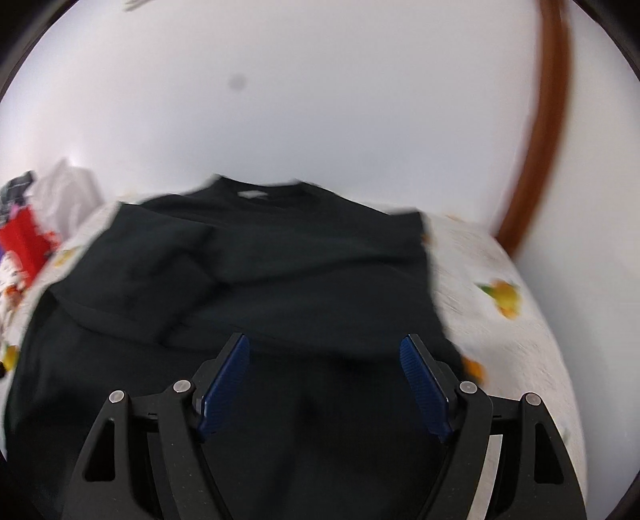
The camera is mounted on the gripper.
i need the depth for the sweater located at <279, 280>
Round it. Answer: The camera is 28 centimeters from the sweater located at <279, 280>.
Which is more close to camera, point <163, 335> or point <483, 259>? Answer: I'd say point <163, 335>.
How far is point <417, 231> from where the picture was taken? Round it. Answer: It's 38 centimeters away.
What's the distance to point <334, 427> from the camera position? Round it. Answer: 17 centimeters, roughly.
